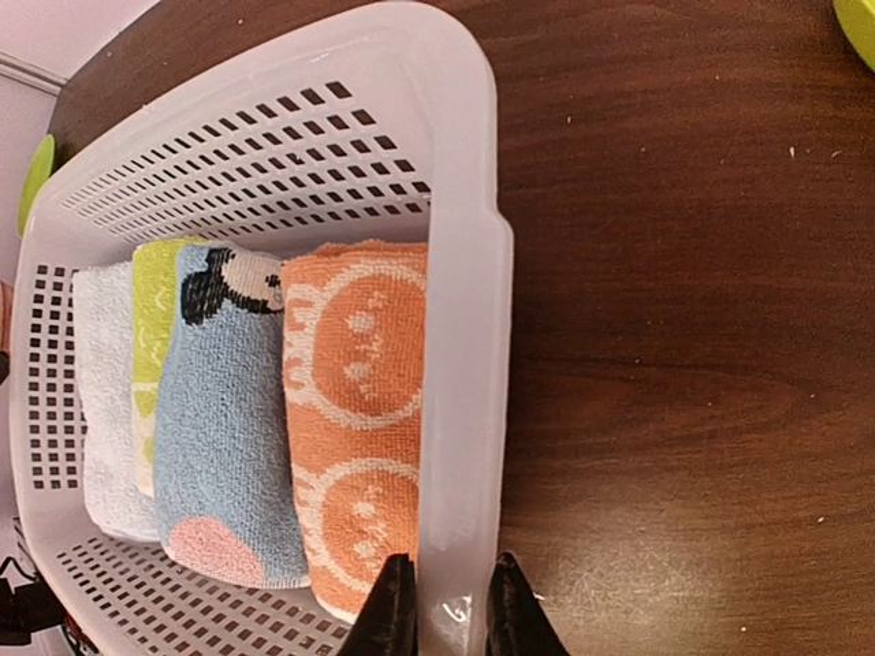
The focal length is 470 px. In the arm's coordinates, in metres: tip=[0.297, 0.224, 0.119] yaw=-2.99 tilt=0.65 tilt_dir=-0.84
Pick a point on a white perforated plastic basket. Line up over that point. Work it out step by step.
White perforated plastic basket: at (347, 130)
Where the gripper would land: (451, 573)
Offset right in the image ≈ -0.040 m
Offset up in the image ≈ 0.122 m
Image right, in the arm's axes = (cos(yaw), sin(yaw)) = (cos(-2.99), sin(-2.99)) = (-0.989, -0.151)
Image up, in the arm's axes = (-sin(yaw), cos(yaw)) = (0.151, -0.989)
Move = offset right × image right + offset up × image up = -0.040 × (-0.989, -0.151) + 0.122 × (0.151, -0.989) = (0.058, -0.115) m
Target = tip + move = (0.297, 0.224) + (0.058, -0.115) = (0.355, 0.109) m
Distance to move = √(0.058² + (-0.115)²) = 0.129 m
Lined up before moving (within 0.02 m)? 0.129 ≥ 0.02, so no
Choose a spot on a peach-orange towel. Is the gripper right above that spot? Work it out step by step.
Peach-orange towel: at (353, 354)
Where the gripper would land: (451, 573)
Offset right in the image ≈ -0.039 m
Offset up in the image ≈ 0.050 m
Image right, in the arm's axes = (cos(yaw), sin(yaw)) = (cos(-2.99), sin(-2.99)) = (-0.989, -0.151)
Image up, in the arm's axes = (-sin(yaw), cos(yaw)) = (0.151, -0.989)
Move = offset right × image right + offset up × image up = -0.039 × (-0.989, -0.151) + 0.050 × (0.151, -0.989) = (0.046, -0.044) m
Target = tip + move = (0.297, 0.224) + (0.046, -0.044) = (0.343, 0.180) m
Distance to move = √(0.046² + (-0.044)²) = 0.064 m
Lined up (within 0.02 m)? 0.064 ≥ 0.02, so no
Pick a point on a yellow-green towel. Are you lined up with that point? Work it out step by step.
Yellow-green towel: at (153, 258)
Where the gripper would land: (451, 573)
Offset right in the image ≈ -0.174 m
Offset up in the image ≈ 0.104 m
Image right, in the arm's axes = (cos(yaw), sin(yaw)) = (cos(-2.99), sin(-2.99)) = (-0.989, -0.151)
Image up, in the arm's axes = (-sin(yaw), cos(yaw)) = (0.151, -0.989)
Move = offset right × image right + offset up × image up = -0.174 × (-0.989, -0.151) + 0.104 × (0.151, -0.989) = (0.188, -0.077) m
Target = tip + move = (0.297, 0.224) + (0.188, -0.077) = (0.485, 0.147) m
Distance to move = √(0.188² + (-0.077)²) = 0.203 m
Lined up (within 0.02 m)? 0.203 ≥ 0.02, so no
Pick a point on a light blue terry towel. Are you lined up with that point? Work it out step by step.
Light blue terry towel: at (223, 470)
Where the gripper would land: (451, 573)
Offset right in the image ≈ -0.096 m
Offset up in the image ≈ 0.011 m
Image right, in the arm's axes = (cos(yaw), sin(yaw)) = (cos(-2.99), sin(-2.99)) = (-0.989, -0.151)
Image up, in the arm's axes = (-sin(yaw), cos(yaw)) = (0.151, -0.989)
Move = offset right × image right + offset up × image up = -0.096 × (-0.989, -0.151) + 0.011 × (0.151, -0.989) = (0.097, 0.004) m
Target = tip + move = (0.297, 0.224) + (0.097, 0.004) = (0.394, 0.228) m
Distance to move = √(0.097² + 0.004²) = 0.097 m
Lined up (within 0.02 m)? 0.097 ≥ 0.02, so no
